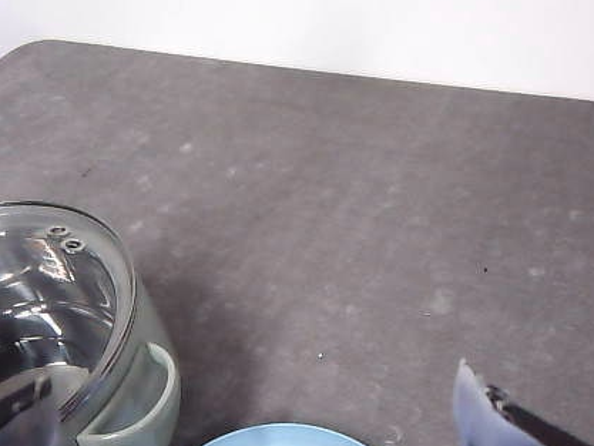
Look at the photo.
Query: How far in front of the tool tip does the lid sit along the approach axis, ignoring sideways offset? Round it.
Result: About 0.33 m.
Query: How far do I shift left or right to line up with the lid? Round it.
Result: Left 0.16 m.
